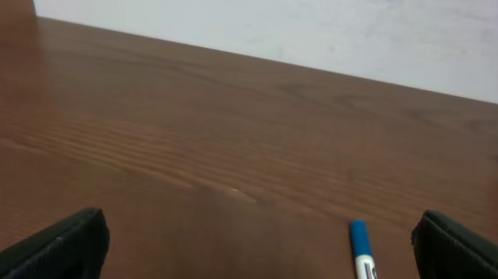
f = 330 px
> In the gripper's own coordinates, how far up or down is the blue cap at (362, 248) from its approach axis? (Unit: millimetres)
154mm down
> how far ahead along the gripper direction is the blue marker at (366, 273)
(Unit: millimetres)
104mm
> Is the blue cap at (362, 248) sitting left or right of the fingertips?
right
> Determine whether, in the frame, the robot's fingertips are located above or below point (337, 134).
below
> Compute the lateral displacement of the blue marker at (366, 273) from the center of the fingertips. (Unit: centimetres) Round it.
8cm to the right
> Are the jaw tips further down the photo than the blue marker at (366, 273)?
no
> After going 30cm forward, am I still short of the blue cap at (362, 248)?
no
